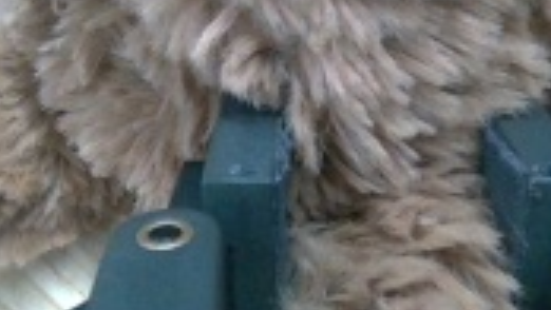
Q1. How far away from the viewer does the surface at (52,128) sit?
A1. roughly 13.0 centimetres

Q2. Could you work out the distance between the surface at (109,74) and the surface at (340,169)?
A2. roughly 4.3 centimetres

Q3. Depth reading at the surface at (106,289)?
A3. roughly 6.7 centimetres

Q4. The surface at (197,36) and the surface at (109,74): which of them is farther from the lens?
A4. the surface at (109,74)

